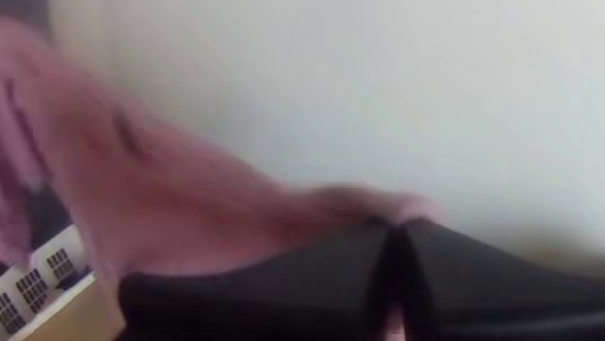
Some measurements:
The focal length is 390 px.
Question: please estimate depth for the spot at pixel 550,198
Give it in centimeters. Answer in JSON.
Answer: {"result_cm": 59.4}

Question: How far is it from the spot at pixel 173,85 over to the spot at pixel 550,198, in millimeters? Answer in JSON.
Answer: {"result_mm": 936}

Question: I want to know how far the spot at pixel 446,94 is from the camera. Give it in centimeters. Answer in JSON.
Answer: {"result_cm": 61.9}

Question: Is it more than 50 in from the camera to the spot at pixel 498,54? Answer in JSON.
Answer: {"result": false}

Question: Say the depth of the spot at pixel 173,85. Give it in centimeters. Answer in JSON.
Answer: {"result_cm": 101.3}

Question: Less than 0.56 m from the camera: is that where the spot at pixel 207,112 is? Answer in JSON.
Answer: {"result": false}

